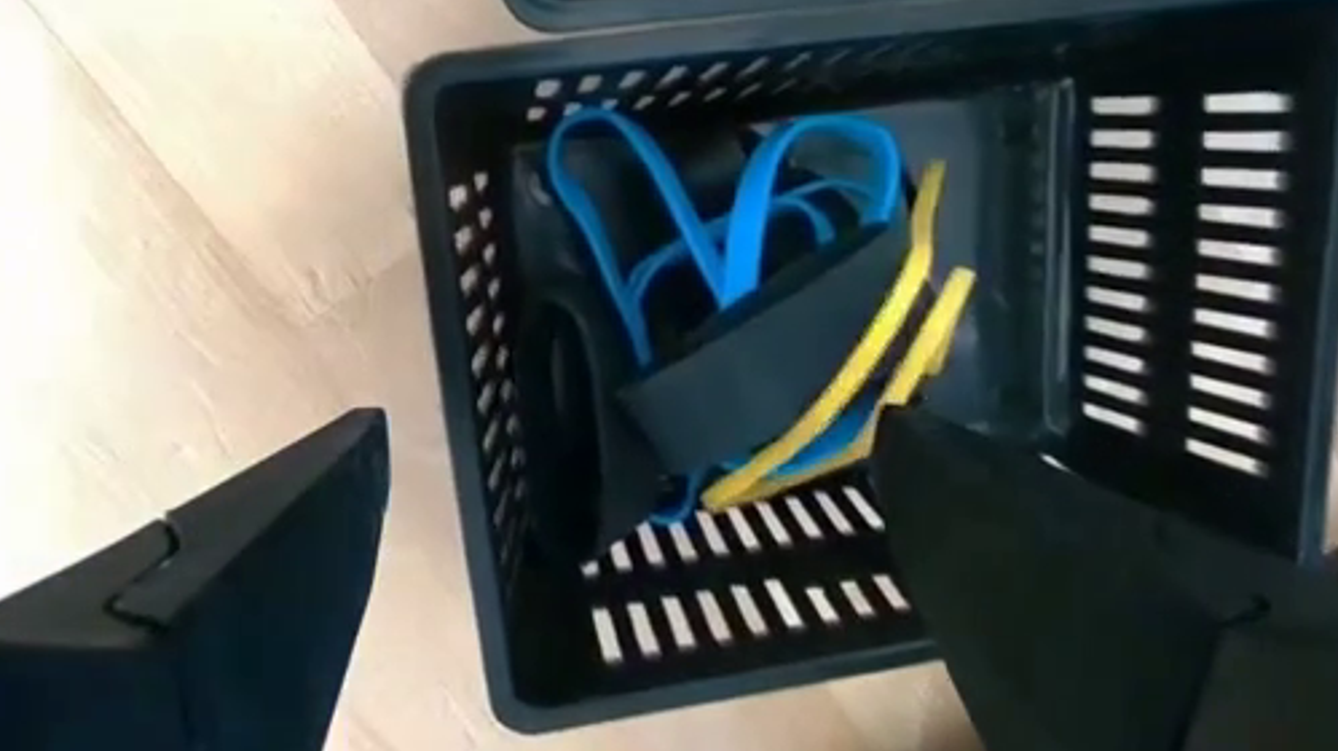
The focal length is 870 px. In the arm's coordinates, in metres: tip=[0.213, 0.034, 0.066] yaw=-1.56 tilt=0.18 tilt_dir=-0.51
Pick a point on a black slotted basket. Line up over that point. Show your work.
Black slotted basket: pixel (1207, 280)
Where the gripper would land: (586, 332)
Gap right in the image ≈ 0.121 m
Gap up in the image ≈ 0.010 m
Image right, in the arm's axes = (cos(yaw), sin(yaw)) = (cos(-1.56), sin(-1.56)) = (0.011, -1.000)
Image up, in the arm's axes = (-sin(yaw), cos(yaw)) = (1.000, 0.011)
Move = gap right · image right + gap up · image up = 0.121 · (0.011, -1.000) + 0.010 · (1.000, 0.011) = (0.011, -0.121) m
New position = tip + move = (0.213, 0.034) + (0.011, -0.121) = (0.224, -0.087) m
Distance to move = √(0.011² + (-0.121)²) = 0.121 m
Lined up before the move (within 0.02 m)? 0.121 ≥ 0.02, so no
